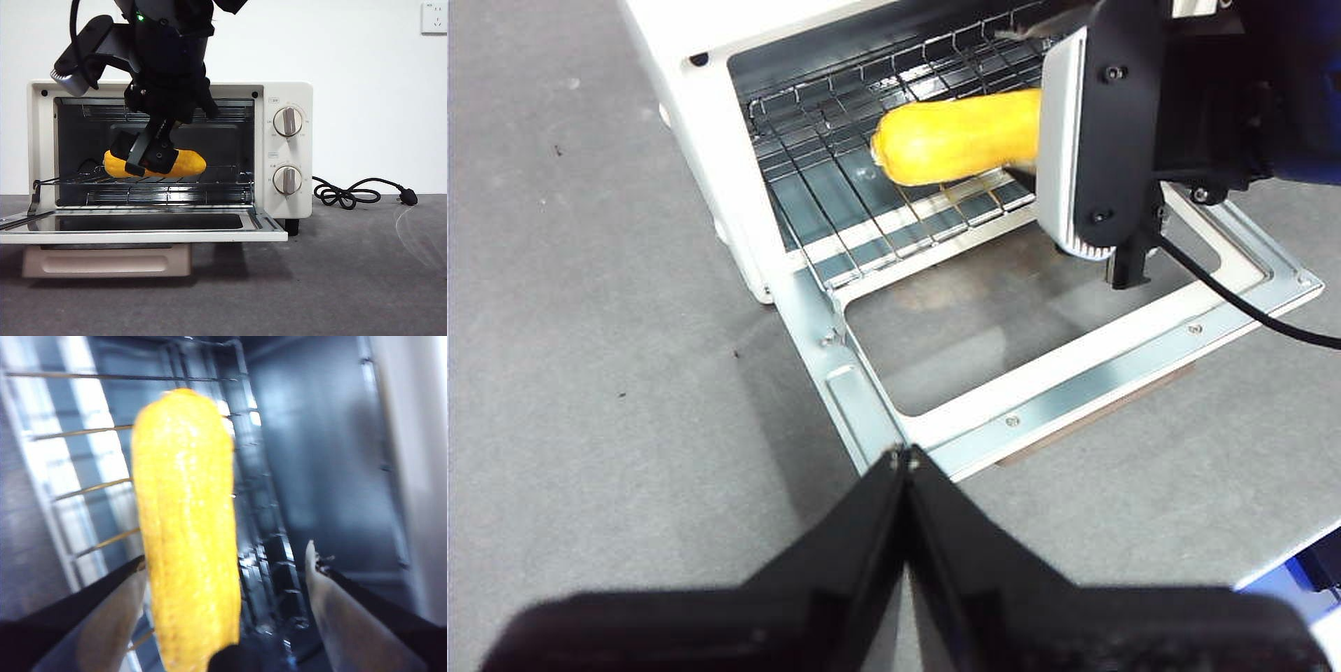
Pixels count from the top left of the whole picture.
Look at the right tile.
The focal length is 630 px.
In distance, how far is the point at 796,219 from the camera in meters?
0.408

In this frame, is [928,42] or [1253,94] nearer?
[1253,94]

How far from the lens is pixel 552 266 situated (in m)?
0.451

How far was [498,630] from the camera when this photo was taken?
32.9 cm

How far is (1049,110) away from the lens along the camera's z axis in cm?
20.1

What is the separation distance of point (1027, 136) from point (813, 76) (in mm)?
205

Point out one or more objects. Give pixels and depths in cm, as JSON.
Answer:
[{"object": "table", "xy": [588, 280], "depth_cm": 44.4}, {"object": "corn", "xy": [957, 136], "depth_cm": 31.9}]

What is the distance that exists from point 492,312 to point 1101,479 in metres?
0.409

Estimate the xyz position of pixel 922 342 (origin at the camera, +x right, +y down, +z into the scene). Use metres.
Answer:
(0.012, 0.003, 0.407)

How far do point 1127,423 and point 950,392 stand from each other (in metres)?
0.105

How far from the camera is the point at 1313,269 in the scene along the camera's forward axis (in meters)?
0.424

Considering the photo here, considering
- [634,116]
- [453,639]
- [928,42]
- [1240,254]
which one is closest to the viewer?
[453,639]

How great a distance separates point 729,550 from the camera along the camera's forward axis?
34.5 centimetres

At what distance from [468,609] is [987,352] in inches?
12.64

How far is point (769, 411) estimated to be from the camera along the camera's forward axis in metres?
0.387

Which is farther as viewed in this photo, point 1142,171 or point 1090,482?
point 1090,482

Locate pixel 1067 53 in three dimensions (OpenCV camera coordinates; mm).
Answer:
(47, -82, 186)

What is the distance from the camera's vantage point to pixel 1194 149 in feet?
0.694
